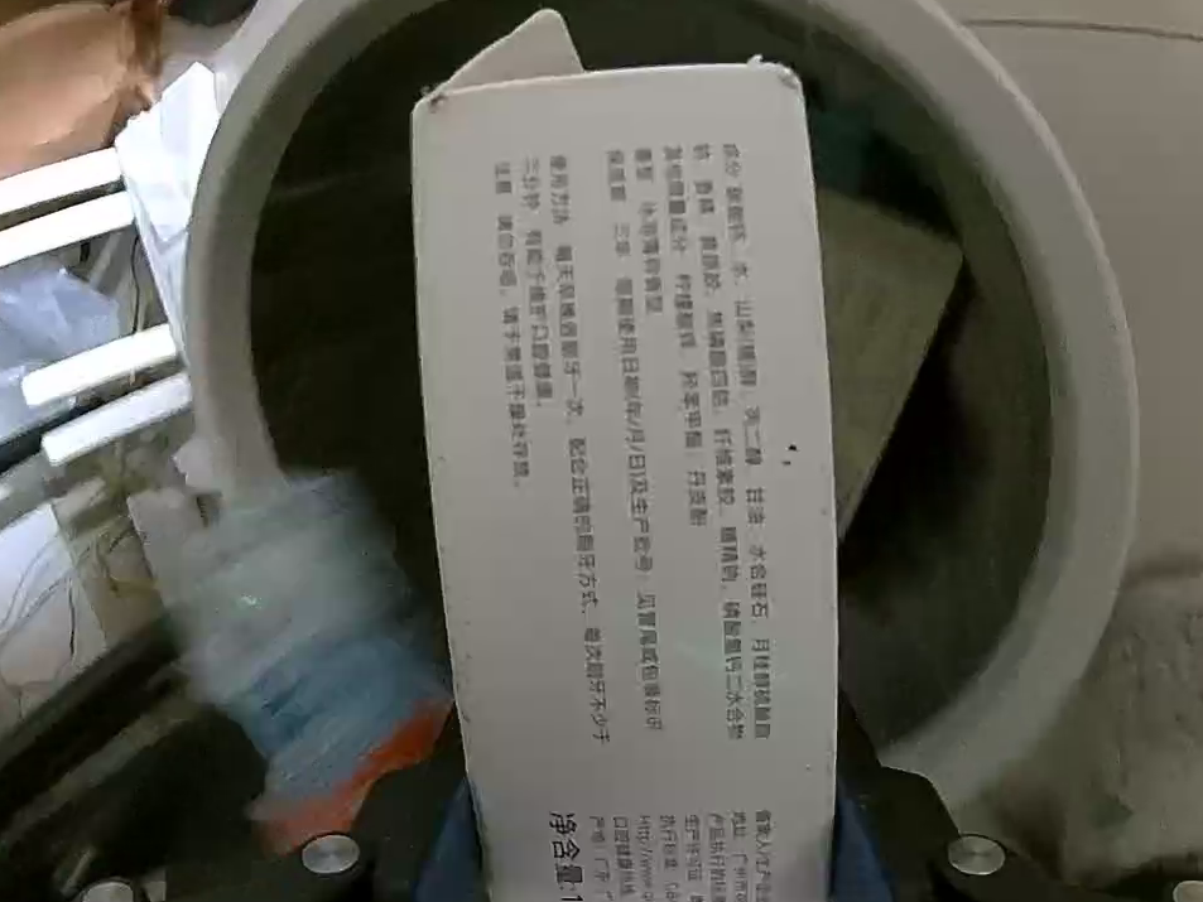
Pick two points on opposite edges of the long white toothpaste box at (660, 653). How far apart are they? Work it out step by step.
Real span ≈ 4.5 cm
Opposite edges: (453, 663), (837, 645)
Span in pixels = √((837 − 453)² + (663 − 645)²) = 384 px
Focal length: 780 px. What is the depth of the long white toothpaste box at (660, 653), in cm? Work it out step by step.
Distance from the camera = focal length × real span / span in pixels = 780 × 4.5 / 384 = 9.1 cm
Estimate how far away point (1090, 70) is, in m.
0.283
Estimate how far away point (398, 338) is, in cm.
26.2
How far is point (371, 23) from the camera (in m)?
0.149
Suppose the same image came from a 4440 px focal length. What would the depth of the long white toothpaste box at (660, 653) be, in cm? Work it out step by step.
Distance from the camera = focal length × real span / span in pixels = 4440 × 4.5 / 384 = 52.0 cm
